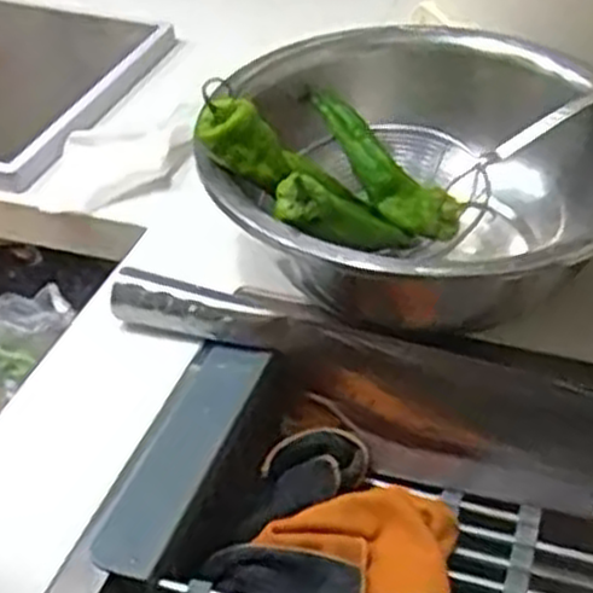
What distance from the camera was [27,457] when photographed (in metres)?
0.713

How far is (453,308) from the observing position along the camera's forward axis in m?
0.538

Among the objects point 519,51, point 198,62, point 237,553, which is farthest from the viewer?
point 198,62

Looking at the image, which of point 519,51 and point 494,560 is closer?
point 494,560

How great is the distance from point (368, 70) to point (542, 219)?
0.168 m

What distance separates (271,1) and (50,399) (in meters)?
0.521

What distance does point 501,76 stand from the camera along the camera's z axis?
2.158 feet

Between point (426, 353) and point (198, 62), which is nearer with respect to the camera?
point (426, 353)

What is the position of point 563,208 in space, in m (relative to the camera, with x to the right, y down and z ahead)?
(0.189, -0.062, 0.627)

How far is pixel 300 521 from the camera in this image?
52.9 cm

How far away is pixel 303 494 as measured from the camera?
1.835 feet

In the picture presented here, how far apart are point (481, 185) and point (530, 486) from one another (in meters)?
0.214

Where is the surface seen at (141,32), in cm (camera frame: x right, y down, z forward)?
(-14.7, -25.7, 92.4)

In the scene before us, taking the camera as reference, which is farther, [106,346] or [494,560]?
[106,346]

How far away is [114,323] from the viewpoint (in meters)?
0.678

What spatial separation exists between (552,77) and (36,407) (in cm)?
44.4

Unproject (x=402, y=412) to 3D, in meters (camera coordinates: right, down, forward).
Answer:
(0.078, 0.085, 0.655)

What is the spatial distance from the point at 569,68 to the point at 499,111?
0.191 feet

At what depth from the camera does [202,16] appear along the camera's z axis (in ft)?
3.371

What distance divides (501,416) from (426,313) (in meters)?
0.153

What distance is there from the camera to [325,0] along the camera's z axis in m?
1.011

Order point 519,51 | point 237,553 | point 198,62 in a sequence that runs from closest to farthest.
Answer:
1. point 237,553
2. point 519,51
3. point 198,62

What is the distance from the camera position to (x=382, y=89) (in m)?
0.678
